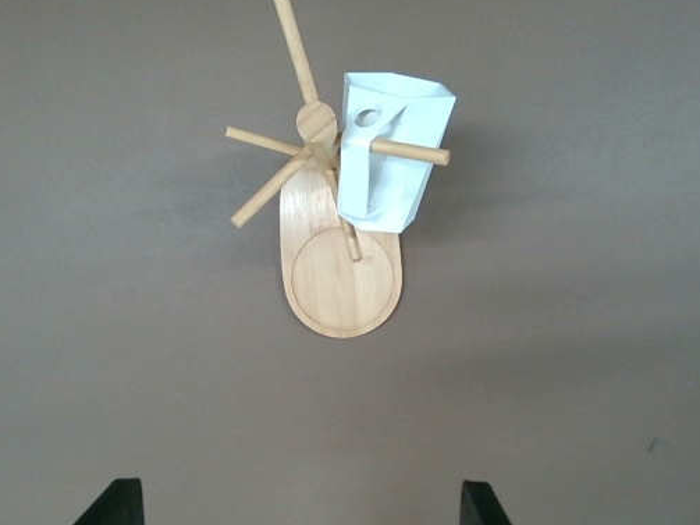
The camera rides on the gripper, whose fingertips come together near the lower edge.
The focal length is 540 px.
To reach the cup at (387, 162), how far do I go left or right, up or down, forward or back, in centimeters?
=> The move is 4.6 centimetres to the right, 14.5 centimetres up and 22.1 centimetres forward.
